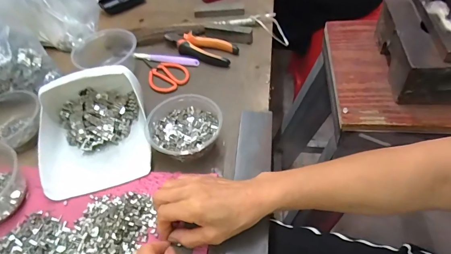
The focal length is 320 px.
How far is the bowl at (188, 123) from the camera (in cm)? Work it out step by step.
Edge pixels: (145, 127), (221, 127)
True span across the view ≈ 11.1 cm
Span in the image = 221 − 145 = 76 px
Distance = focal length × true span / span in the image = 320 × 11.1 / 76 = 46.7 cm
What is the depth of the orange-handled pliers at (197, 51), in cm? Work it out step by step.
Edge pixels: (164, 34), (238, 55)
True span across the view ≈ 14.8 cm
Span in the image = √((238 − 164)² + (55 − 34)²) = 77 px
Distance = focal length × true span / span in the image = 320 × 14.8 / 77 = 61.5 cm
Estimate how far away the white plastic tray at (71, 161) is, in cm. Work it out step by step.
Edge pixels: (93, 67), (93, 192)
True span across the view ≈ 18.2 cm
Span in the image = 192 − 67 = 125 px
Distance = focal length × true span / span in the image = 320 × 18.2 / 125 = 46.6 cm
